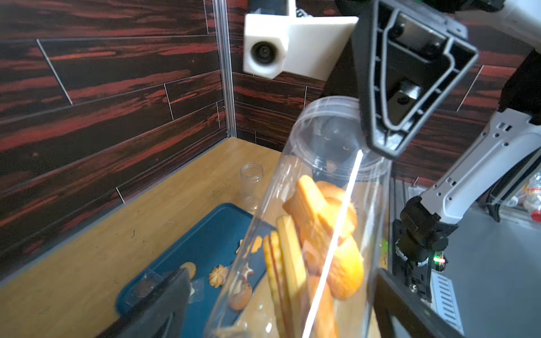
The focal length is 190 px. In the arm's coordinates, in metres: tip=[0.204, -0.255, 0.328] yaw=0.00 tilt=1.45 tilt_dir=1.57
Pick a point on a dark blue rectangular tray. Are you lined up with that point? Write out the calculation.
Dark blue rectangular tray: pixel (207, 245)
Going straight down, the gripper lands: below the picture
Offset right in the picture ~ -0.158 m
Offset up in the picture ~ 0.237 m
Picture right, in the arm's axes = (cos(yaw), sin(yaw)) = (cos(0.00), sin(0.00)) = (1.000, 0.000)
Picture up, in the arm's axes = (-sin(yaw), cos(yaw)) = (0.000, 1.000)
Move = offset right * picture right + offset up * picture up = -0.158 * (1.000, 0.000) + 0.237 * (0.000, 1.000) = (-0.158, 0.237) m
Target = tip + move = (0.204, -0.255) + (-0.158, 0.237) = (0.046, -0.018) m
Length of the move = sqrt((-0.158)**2 + 0.237**2) = 0.285 m
Lined up (within 0.02 m)? 0.285 >= 0.02, so no
